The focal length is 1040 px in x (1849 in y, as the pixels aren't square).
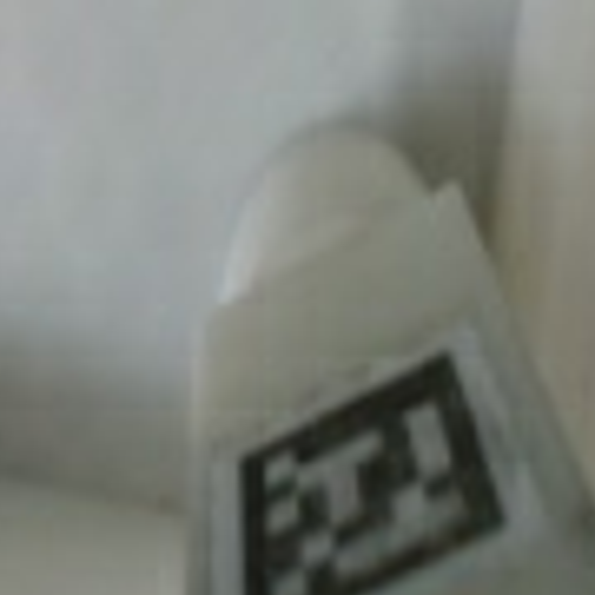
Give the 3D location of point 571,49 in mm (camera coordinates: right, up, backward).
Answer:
(31, 16, -118)

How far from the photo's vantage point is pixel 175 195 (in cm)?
14.2

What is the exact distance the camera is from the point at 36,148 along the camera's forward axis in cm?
13.9

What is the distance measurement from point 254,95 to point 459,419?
0.06 meters

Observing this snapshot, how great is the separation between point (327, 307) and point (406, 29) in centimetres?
3.9

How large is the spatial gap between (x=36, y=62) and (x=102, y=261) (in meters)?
0.02

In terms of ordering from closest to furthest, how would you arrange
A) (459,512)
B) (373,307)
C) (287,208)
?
1. (459,512)
2. (373,307)
3. (287,208)

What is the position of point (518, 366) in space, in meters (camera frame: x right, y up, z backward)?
(0.019, -0.003, -0.091)

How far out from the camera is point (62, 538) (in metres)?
0.14

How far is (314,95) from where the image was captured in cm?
14.0

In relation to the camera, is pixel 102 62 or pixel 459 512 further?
pixel 102 62

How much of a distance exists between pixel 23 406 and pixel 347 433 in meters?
0.07

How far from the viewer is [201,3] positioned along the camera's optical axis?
0.450 ft

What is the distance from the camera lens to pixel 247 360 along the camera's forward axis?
0.11 meters

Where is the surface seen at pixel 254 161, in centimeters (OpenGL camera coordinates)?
(-0.6, 1.0, -14.1)

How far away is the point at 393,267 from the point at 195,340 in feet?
0.14

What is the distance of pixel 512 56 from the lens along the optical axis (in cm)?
14.1

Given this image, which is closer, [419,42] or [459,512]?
[459,512]

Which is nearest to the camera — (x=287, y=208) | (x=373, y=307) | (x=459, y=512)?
(x=459, y=512)

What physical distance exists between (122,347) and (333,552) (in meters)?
0.07

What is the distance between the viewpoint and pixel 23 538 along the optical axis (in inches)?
5.45

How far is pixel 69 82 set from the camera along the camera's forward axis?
0.14m
